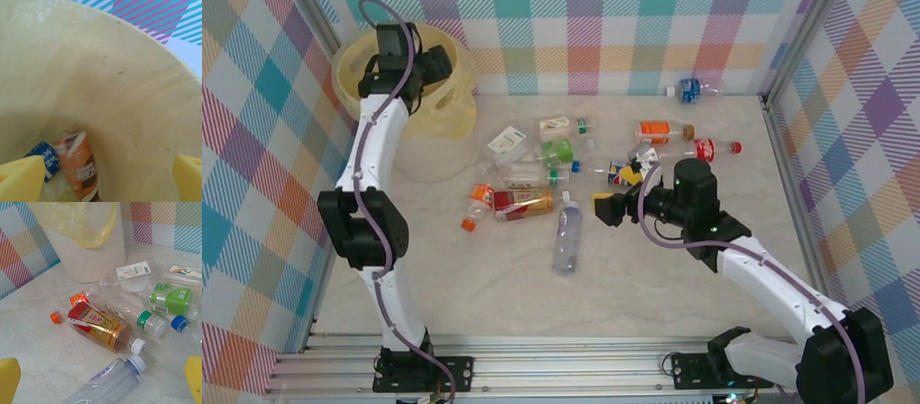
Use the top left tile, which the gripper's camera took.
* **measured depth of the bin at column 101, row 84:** 8 inches.
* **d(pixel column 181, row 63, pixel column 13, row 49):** 7 inches.
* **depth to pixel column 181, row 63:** 5 inches.
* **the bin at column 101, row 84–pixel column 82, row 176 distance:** 6 inches.
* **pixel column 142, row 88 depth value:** 7 inches.
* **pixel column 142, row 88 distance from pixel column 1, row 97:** 7 inches.
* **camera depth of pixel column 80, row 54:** 7 inches.
